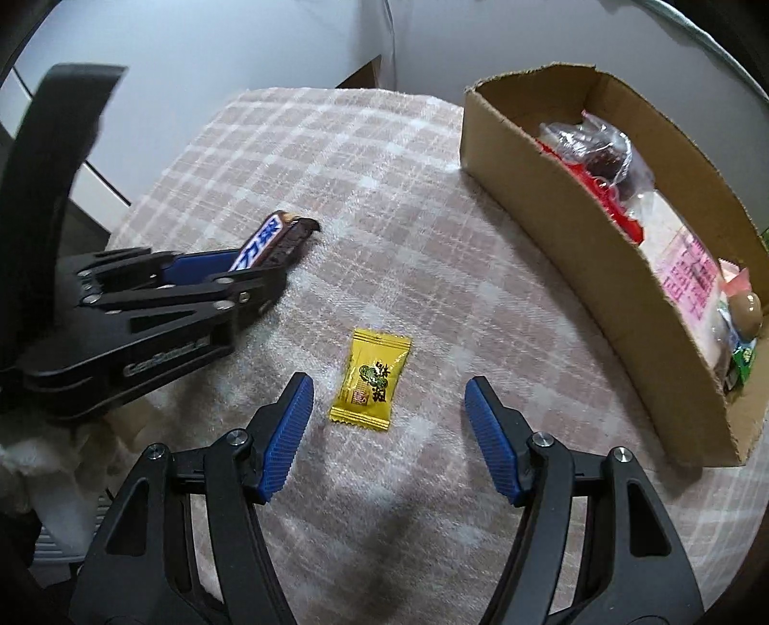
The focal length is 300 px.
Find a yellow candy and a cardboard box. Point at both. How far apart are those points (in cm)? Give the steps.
Yellow candy: pixel (378, 356), depth ≈ 14.2 cm
Cardboard box: pixel (514, 170), depth ≈ 13.0 cm
Offset across the image ≈ 11.6 cm
Depth offset = 14.2 - 13.0 = 1.2 cm
Straight-line distance = √(offset across the image² + depth offset²) = √(11.6² + 1.2²) = 11.7 cm
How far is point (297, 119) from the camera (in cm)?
22.7
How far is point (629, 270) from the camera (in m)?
0.09
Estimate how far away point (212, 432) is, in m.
0.14
